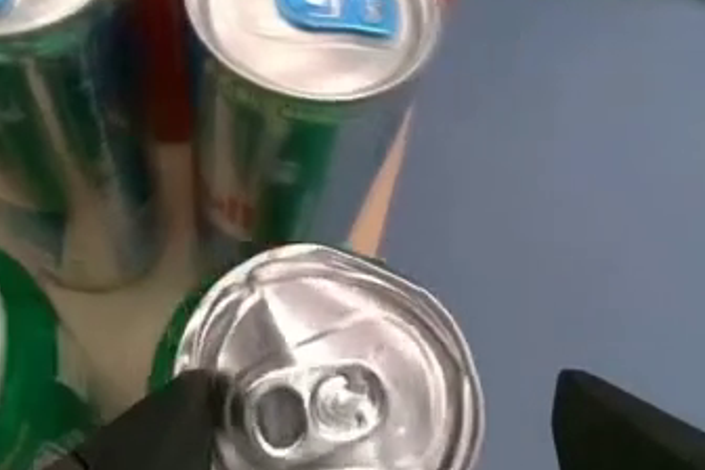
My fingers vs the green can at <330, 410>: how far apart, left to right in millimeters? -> Left: 10 mm
